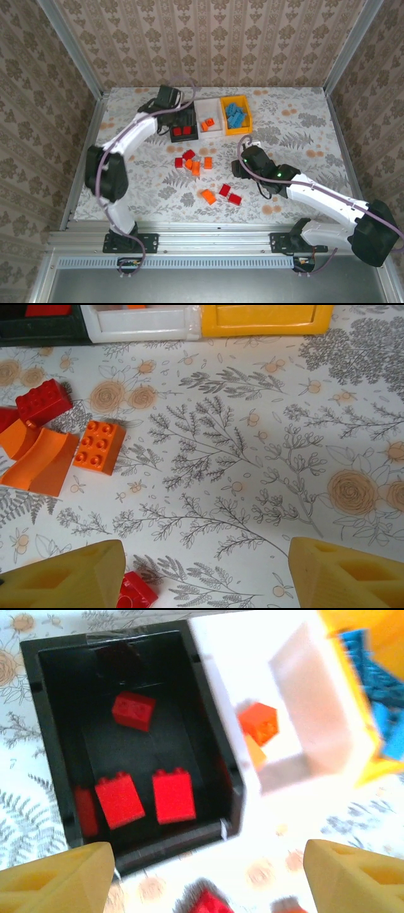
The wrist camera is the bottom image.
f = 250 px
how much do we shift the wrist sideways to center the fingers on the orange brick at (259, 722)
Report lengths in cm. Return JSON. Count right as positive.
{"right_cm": 5.1}
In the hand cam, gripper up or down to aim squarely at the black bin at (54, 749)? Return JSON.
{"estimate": "up"}
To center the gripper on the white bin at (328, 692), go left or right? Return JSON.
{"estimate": "right"}
